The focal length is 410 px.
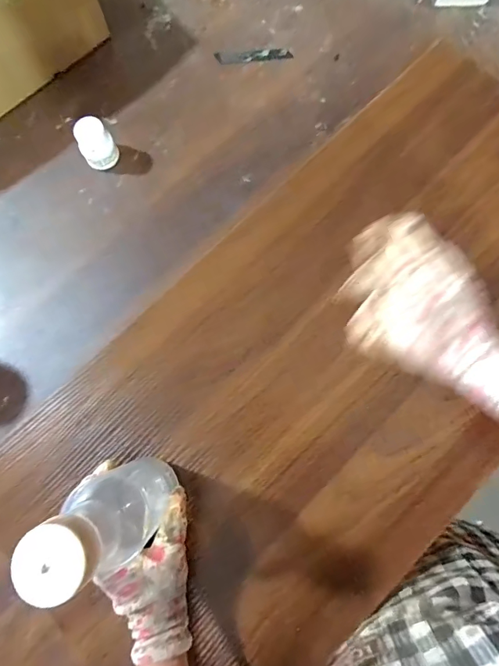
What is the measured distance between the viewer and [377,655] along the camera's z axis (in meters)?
0.257

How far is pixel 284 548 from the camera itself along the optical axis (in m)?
0.404

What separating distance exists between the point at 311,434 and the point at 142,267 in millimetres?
265

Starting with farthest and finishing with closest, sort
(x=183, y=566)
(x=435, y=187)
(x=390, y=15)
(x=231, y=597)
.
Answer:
1. (x=390, y=15)
2. (x=435, y=187)
3. (x=231, y=597)
4. (x=183, y=566)

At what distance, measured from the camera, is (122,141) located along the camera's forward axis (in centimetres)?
50.4

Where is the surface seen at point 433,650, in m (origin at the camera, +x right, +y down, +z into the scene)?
(0.105, 0.182, 0.245)

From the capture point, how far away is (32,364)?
17.80 inches

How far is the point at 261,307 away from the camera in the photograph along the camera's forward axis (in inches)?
17.94

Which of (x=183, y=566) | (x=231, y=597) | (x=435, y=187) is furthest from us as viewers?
(x=435, y=187)

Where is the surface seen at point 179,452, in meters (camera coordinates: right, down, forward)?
(-0.072, 0.123, 0.428)

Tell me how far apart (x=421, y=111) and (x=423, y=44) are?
0.121 m

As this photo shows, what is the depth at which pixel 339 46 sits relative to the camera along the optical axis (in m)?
0.522

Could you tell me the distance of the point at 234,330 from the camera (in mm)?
455

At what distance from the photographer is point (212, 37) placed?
0.525 meters

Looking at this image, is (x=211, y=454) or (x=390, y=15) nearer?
(x=211, y=454)

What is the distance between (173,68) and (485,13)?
40.9 cm

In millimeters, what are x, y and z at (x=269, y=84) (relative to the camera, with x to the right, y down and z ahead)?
(25, -312, 514)

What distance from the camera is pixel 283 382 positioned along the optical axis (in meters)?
0.445

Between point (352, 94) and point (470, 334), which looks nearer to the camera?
point (470, 334)

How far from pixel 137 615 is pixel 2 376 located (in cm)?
28.0

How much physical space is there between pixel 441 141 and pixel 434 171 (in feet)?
0.124

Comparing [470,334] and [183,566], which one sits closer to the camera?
[183,566]

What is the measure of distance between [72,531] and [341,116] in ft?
1.690
